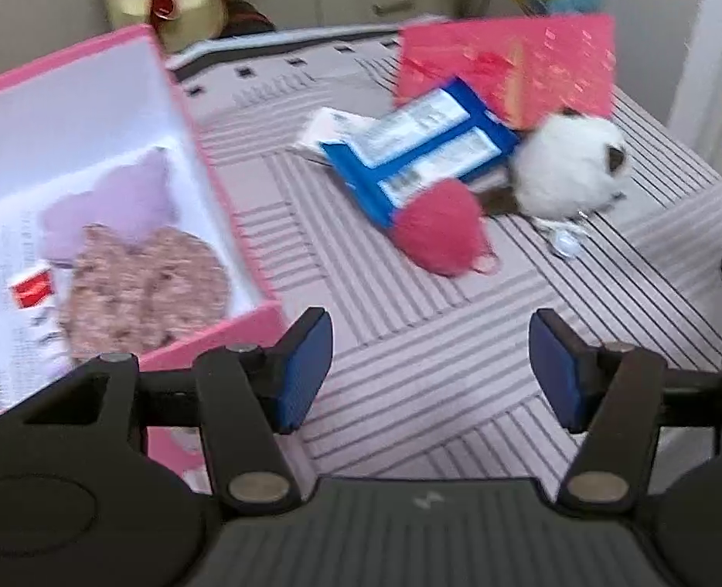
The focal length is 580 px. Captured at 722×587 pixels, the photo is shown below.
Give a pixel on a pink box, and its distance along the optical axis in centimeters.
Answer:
(83, 147), 42.4 centimeters

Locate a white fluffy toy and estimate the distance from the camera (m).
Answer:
(564, 165), 0.350 m

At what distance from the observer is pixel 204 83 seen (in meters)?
0.533

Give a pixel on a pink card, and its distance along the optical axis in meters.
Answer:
[518,65], 0.404 meters

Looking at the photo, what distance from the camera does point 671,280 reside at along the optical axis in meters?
0.353

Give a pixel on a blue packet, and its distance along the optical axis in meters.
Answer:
[418, 149], 0.396 meters

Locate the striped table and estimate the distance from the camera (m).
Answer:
(441, 327), 0.348 m

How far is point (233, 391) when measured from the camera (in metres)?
0.095

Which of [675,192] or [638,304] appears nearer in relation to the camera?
[638,304]

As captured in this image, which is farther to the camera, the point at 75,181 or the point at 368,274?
the point at 75,181

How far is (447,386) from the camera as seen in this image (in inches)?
12.72

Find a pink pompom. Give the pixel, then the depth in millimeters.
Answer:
(441,235), 355 millimeters

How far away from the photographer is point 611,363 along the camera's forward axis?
0.102 meters

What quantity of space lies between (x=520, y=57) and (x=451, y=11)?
0.968m

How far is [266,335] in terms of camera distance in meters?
0.233

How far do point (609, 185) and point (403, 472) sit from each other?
0.222 m

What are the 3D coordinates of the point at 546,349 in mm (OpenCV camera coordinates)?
(42, 14, 127)

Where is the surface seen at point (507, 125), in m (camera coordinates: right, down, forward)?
(0.110, -0.125, 0.412)

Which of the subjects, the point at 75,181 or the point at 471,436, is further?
the point at 75,181

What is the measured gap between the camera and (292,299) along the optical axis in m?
0.366

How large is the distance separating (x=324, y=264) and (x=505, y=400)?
0.485ft

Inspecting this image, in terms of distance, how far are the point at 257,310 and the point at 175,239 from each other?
0.150 meters

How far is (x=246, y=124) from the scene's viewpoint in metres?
0.482
